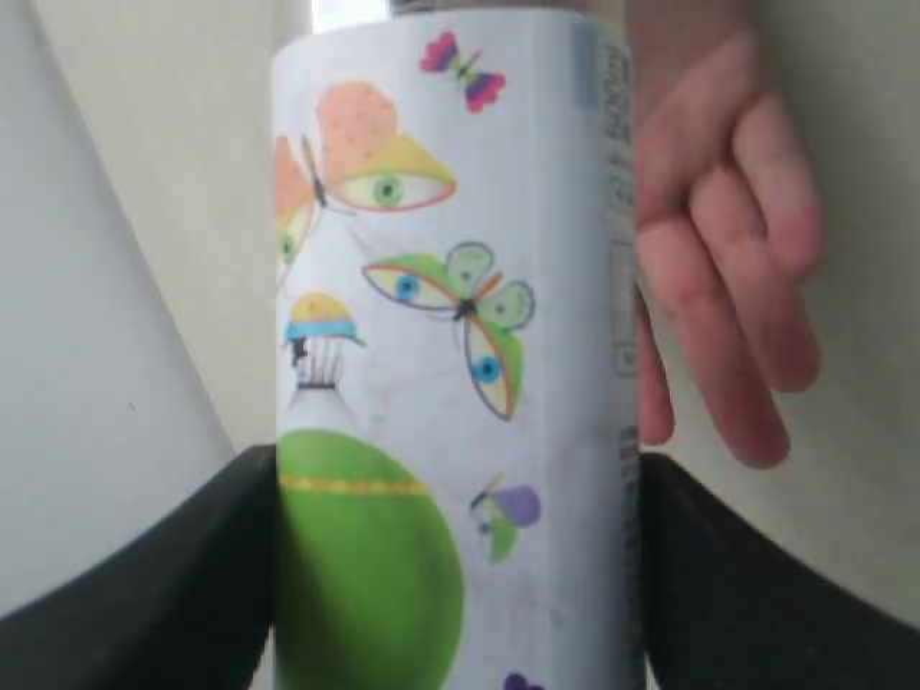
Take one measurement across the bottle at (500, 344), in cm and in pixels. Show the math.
Real span ~ 5.3 cm
Edges: (279, 345), (634, 344)
Apparent span = sqrt((634 - 279)**2 + (345 - 344)**2) = 355 px
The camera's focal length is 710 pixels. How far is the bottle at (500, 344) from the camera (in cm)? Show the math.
Depth = focal length * real span / apparent span = 710 * 5.3 / 355 = 10.6 cm
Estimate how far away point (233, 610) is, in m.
0.093
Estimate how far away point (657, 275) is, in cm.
21.0
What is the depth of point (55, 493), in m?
0.389
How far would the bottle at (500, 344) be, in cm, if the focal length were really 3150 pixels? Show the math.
Depth = focal length * real span / apparent span = 3150 * 5.3 / 355 = 47.0 cm
